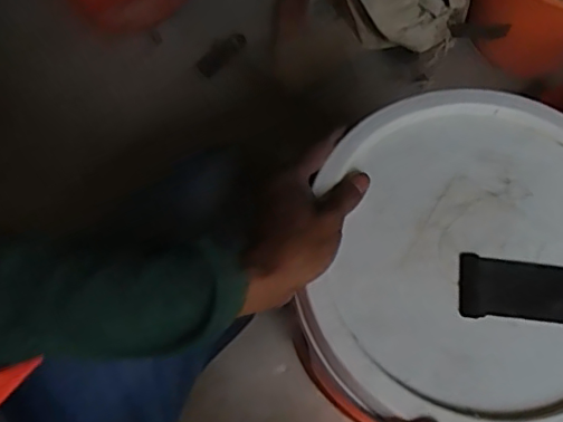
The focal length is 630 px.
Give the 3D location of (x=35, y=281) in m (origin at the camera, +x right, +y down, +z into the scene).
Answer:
(-0.153, 0.045, 0.404)

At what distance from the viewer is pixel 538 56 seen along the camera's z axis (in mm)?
909

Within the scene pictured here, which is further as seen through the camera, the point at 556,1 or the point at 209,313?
the point at 556,1

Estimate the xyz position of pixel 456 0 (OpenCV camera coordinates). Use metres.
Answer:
(0.253, -0.304, 0.895)

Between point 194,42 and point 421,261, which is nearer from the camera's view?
point 421,261

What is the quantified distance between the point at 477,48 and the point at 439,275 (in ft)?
1.72

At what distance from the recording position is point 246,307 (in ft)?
1.53

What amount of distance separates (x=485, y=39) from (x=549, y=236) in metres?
0.45

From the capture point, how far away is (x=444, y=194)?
1.752 feet

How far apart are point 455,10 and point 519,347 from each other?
1.912 feet

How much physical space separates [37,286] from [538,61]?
2.598ft

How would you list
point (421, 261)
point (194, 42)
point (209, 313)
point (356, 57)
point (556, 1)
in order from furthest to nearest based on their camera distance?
point (194, 42) > point (356, 57) > point (556, 1) > point (421, 261) > point (209, 313)

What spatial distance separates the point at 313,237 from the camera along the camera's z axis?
0.47 m

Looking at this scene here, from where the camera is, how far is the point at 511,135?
54.8 cm

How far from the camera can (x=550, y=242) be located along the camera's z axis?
1.702ft

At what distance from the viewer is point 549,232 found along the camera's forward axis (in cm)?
52.3

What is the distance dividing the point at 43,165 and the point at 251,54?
36.8 cm

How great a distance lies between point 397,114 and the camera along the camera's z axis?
547 mm

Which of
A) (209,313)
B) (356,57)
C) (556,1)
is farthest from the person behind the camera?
(356,57)

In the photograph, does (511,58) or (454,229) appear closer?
(454,229)

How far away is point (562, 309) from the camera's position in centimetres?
49.1

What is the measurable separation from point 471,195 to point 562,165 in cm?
8.6

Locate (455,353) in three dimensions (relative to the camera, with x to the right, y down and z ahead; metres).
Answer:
(0.136, 0.111, 0.481)
